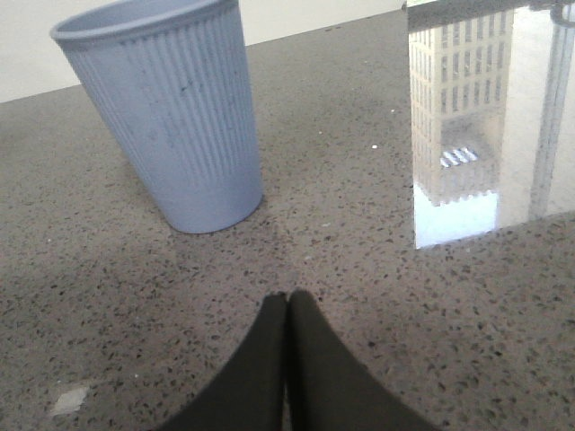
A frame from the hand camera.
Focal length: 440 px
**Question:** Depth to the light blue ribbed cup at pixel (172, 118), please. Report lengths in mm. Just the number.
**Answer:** 184

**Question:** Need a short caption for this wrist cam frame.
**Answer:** Ribbed blue container on a speckled surface

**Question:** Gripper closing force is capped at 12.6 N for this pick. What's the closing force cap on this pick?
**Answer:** 12.6 N

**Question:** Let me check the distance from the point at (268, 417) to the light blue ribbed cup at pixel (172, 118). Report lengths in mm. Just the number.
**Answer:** 146

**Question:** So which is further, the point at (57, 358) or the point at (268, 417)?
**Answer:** point at (57, 358)

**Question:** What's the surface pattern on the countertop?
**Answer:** It's covered in small dark and light speckles.

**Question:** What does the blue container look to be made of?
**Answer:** Plastic, by the look of it

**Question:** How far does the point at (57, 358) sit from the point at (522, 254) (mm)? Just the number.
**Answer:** 192

